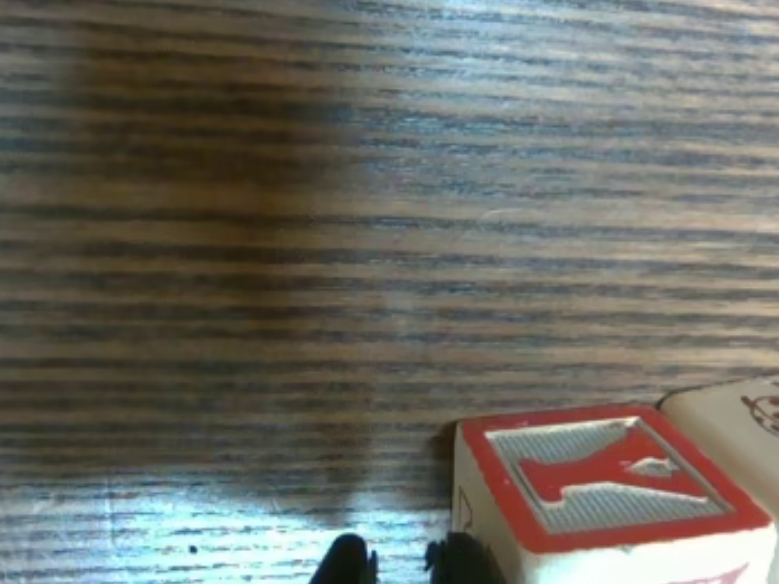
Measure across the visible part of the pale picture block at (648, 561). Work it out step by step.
Physical span ≈ 2.9 cm
Endpoints: (498, 561), (768, 561)
Span in the image = 768 − 498 = 270 px
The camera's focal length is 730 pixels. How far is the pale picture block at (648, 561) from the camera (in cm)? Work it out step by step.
Distance = focal length × physical span ÷ span in the image = 730 × 2.9 ÷ 270 = 7.8 cm
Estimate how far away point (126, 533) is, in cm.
9.9
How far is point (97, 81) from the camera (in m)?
0.079
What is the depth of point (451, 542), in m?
0.091
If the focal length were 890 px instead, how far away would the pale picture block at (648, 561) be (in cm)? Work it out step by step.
Distance = focal length × physical span ÷ span in the image = 890 × 2.9 ÷ 270 = 9.6 cm
